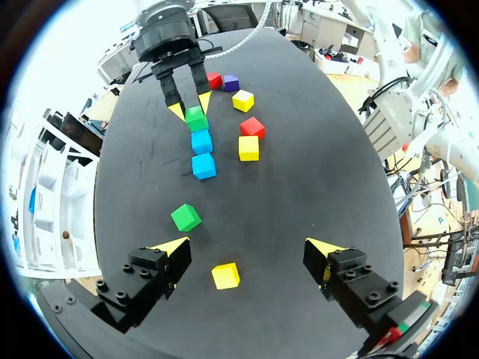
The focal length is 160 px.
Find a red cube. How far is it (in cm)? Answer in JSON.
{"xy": [251, 127], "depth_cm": 24.7}
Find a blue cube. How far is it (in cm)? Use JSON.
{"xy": [203, 162], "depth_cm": 23.5}
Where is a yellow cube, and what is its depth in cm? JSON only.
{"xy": [243, 100], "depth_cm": 26.6}
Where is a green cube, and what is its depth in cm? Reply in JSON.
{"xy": [197, 121], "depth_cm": 22.8}
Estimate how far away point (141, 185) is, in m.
0.264
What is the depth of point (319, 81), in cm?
31.8
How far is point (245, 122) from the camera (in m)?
0.251
